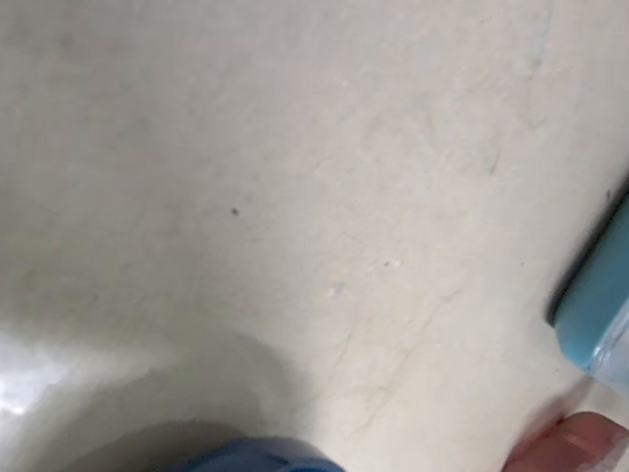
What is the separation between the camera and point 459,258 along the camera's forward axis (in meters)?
0.13

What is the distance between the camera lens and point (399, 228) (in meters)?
0.11

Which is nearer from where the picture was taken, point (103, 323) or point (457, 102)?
point (103, 323)

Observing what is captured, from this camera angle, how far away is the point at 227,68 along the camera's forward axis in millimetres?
70

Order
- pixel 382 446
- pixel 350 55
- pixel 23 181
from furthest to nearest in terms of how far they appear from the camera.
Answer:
pixel 382 446 > pixel 350 55 > pixel 23 181

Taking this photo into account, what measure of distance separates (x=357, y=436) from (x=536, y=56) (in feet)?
0.26

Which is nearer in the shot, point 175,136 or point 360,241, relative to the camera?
point 175,136

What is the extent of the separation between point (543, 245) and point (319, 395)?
0.08m

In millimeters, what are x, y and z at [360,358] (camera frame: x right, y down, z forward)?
(8, 23, 117)

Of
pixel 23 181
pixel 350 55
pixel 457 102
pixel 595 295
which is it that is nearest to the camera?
pixel 23 181

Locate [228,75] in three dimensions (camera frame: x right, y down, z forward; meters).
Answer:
(-0.011, -0.017, 0.071)

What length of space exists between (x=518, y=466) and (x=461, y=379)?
0.314 feet

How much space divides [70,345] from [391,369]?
0.08 meters

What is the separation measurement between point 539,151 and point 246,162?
8.0 cm

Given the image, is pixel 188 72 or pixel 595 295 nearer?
pixel 188 72

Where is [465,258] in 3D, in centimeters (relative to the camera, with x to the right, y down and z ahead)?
(3.0, 0.5, 13.3)

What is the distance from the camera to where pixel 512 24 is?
4.29 inches

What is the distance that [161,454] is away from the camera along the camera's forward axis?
87mm

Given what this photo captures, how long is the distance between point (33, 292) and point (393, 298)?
73 mm

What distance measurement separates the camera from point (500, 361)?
0.592ft

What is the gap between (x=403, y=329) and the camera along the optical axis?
0.413ft

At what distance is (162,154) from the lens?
0.222 ft

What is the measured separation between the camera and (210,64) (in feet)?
0.22
